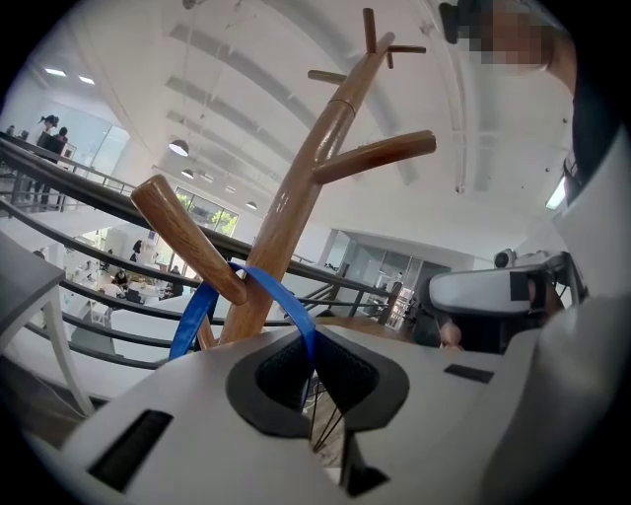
Of point [187, 149] and the rack near [296, 208], the lower depth value goes to the rack near [296, 208].
Between point [279, 264] and the rack near [296, 208], the distance is 46 millimetres.
The camera sees point [279, 264] at a depth of 117 millimetres.
When point [367, 160] and point [425, 203] are compared by camera distance, the farther is point [425, 203].
From the lens, point [364, 176] is about 3645 millimetres away.
